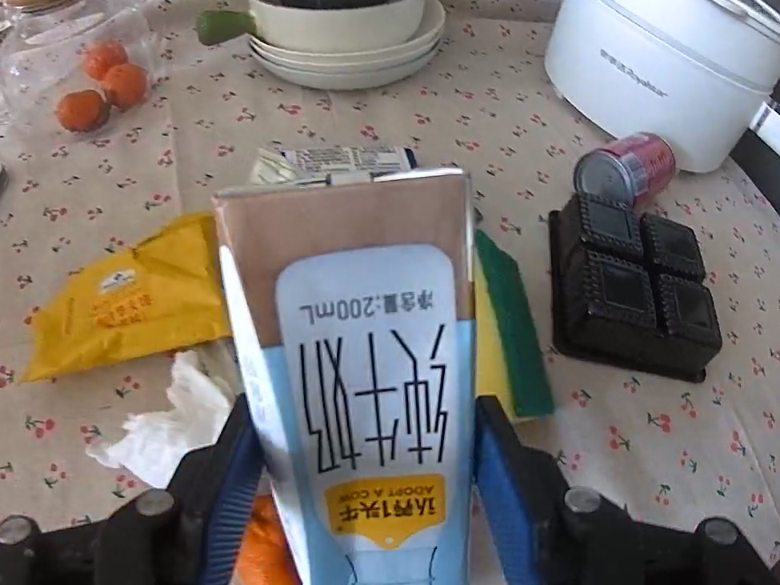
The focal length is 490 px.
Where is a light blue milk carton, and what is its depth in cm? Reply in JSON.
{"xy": [349, 281], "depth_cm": 9.0}
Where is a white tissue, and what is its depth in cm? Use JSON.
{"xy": [154, 446], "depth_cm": 17.5}
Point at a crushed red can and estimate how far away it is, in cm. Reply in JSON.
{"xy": [634, 169], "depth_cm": 29.2}
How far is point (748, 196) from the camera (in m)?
0.39
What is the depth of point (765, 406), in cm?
24.7
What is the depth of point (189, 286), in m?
0.23
